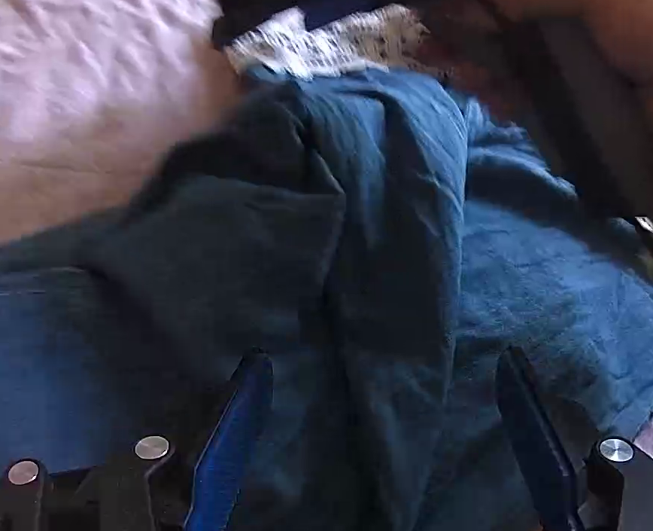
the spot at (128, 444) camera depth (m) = 0.117
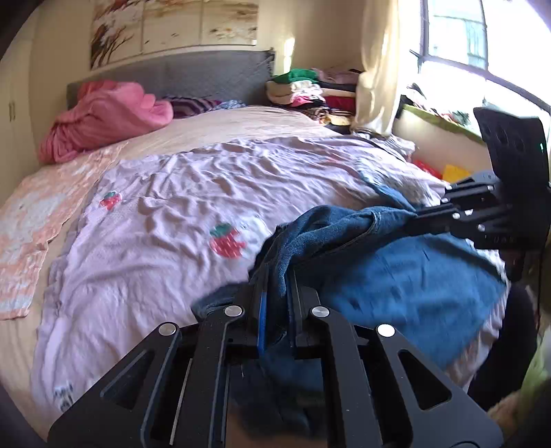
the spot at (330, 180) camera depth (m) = 0.444
